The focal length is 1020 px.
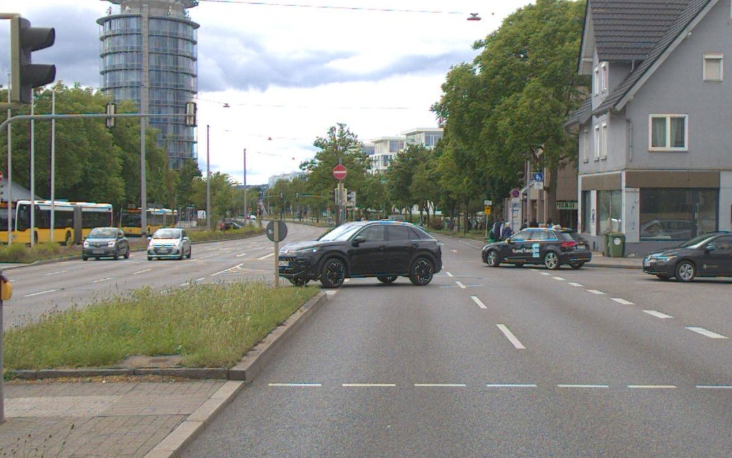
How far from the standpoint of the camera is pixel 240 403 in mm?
8788

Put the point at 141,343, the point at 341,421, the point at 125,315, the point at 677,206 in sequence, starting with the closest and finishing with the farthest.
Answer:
the point at 341,421 → the point at 141,343 → the point at 125,315 → the point at 677,206

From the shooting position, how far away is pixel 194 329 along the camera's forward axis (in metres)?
11.8

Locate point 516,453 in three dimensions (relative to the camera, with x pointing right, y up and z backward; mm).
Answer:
(1017, -1442, -6878)

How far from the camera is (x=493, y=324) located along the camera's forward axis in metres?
15.8

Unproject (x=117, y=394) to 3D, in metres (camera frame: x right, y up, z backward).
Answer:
(-2.16, -1.38, -9.11)

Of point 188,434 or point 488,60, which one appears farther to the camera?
point 488,60

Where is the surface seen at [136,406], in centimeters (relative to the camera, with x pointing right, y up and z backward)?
(-187, -138, -851)

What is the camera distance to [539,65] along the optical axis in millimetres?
59354

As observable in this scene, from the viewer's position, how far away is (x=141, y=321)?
1212 centimetres

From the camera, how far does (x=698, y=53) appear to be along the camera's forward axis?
43.0 metres

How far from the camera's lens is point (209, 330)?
1134cm

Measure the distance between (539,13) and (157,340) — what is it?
53.5 metres

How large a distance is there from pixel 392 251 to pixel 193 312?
12.1 metres

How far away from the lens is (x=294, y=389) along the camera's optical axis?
31.7 ft

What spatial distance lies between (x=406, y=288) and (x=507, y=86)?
3766 centimetres

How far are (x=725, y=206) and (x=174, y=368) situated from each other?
37.4m

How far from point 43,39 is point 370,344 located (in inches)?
256

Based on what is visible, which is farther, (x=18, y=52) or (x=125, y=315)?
(x=125, y=315)

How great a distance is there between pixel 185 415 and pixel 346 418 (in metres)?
1.26

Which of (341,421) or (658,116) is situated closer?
(341,421)

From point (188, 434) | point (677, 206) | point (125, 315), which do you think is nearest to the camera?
point (188, 434)

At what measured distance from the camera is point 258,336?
11.7 meters
